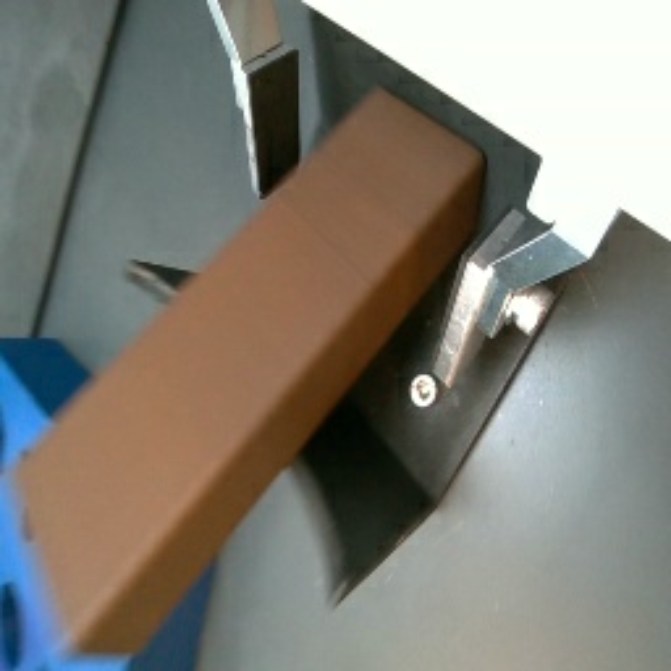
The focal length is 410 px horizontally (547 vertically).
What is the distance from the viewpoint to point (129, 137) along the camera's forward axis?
0.969 feet

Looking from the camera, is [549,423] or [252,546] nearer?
[549,423]

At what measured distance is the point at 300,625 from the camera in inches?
8.00

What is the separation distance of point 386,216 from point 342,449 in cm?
6.3

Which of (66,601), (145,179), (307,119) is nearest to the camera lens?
(66,601)

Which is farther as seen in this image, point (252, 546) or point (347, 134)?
point (252, 546)

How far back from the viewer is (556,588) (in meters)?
0.142

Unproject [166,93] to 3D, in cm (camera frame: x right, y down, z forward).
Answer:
(-10.8, -12.3, 27.2)

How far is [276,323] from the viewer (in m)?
0.118

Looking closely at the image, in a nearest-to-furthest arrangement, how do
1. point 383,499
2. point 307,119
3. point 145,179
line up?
1. point 383,499
2. point 307,119
3. point 145,179

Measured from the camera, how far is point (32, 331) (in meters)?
0.363

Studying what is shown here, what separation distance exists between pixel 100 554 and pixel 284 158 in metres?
0.118

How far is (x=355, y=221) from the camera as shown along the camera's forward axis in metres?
0.128

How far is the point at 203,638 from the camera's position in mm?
242

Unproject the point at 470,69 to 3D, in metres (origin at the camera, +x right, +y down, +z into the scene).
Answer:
(0.026, -0.037, 0.075)

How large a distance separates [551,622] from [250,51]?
0.178 m

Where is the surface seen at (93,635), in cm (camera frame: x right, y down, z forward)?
(-5.5, 5.2, 9.5)

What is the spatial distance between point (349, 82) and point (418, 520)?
0.426 ft

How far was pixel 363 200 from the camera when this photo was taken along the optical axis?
0.428ft

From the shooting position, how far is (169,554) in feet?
0.334

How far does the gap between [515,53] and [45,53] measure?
35.0 centimetres

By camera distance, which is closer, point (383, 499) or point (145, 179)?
point (383, 499)

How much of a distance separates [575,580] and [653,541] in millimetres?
26
